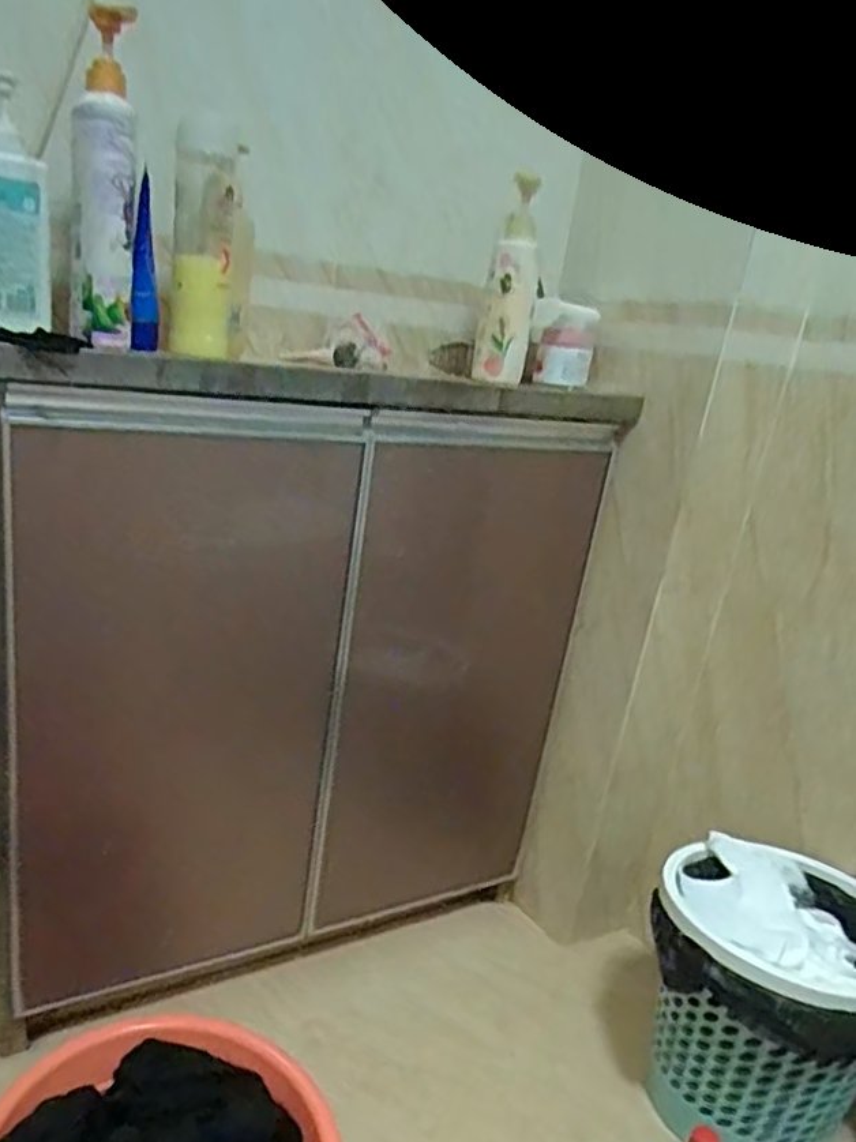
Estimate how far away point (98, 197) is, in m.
0.692
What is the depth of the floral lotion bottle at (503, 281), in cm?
96.0
